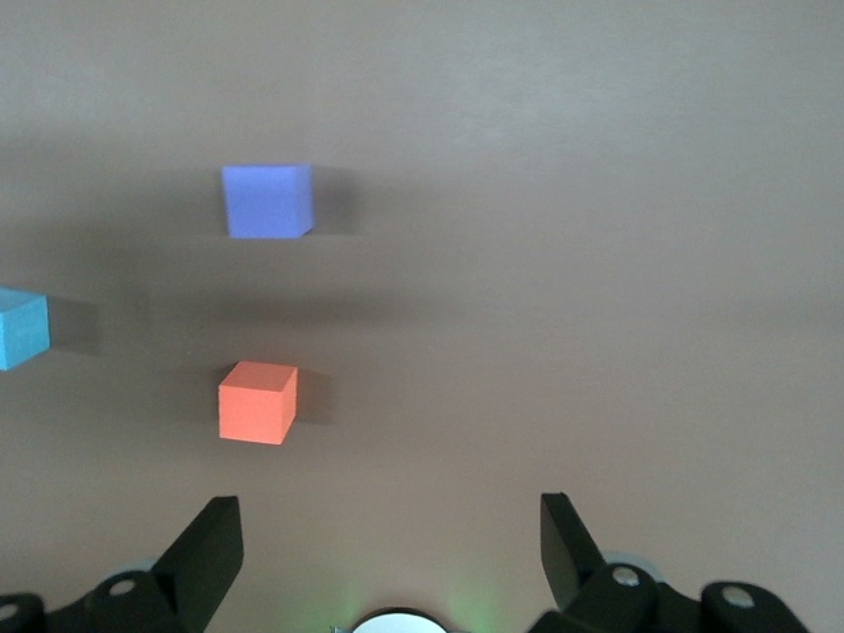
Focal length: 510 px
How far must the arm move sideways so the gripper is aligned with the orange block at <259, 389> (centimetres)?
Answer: left 14.7
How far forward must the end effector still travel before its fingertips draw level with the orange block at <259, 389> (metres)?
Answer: 0.327
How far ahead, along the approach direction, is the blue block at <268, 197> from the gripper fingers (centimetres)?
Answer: 27.8
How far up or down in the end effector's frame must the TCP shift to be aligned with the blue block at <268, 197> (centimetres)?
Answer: up 13.0
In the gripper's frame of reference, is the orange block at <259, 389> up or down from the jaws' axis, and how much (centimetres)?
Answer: down 4.7
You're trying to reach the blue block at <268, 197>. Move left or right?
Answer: left
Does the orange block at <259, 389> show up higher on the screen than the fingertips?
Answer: yes
